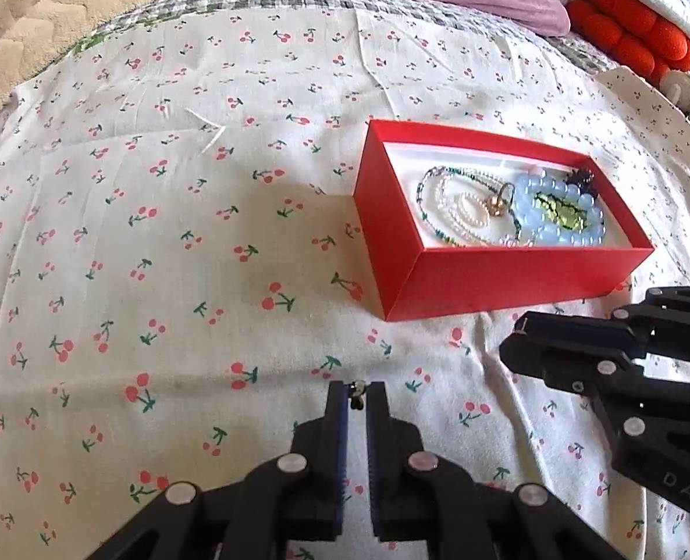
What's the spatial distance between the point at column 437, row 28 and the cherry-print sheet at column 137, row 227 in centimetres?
40.1

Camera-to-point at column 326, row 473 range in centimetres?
7.4

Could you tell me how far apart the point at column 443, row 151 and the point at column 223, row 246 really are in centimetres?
13.4

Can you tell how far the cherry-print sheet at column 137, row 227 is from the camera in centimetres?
18.2

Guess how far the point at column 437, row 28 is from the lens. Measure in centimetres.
35.2

